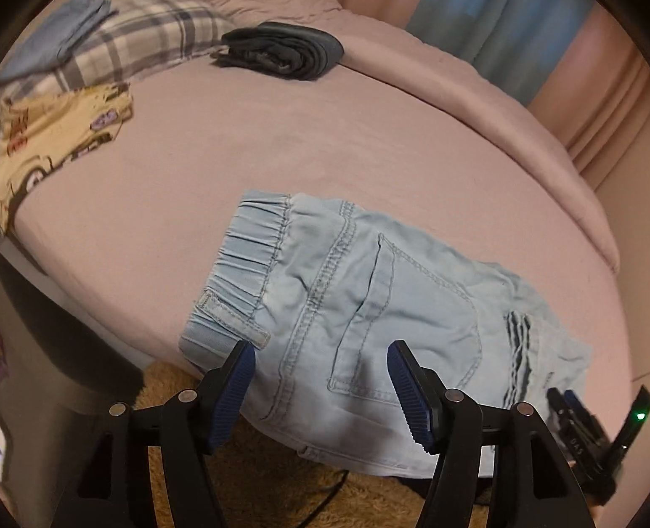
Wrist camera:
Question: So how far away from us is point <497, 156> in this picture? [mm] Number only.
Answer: 470

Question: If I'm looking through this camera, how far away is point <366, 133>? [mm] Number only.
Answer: 323

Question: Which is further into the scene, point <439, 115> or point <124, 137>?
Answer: point <439, 115>

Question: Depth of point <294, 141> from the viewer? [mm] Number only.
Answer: 271

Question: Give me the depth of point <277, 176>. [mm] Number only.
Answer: 234

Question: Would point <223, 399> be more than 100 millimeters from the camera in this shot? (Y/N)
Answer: N

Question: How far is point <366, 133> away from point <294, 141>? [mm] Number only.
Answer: 112

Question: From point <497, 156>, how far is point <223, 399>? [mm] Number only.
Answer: 659

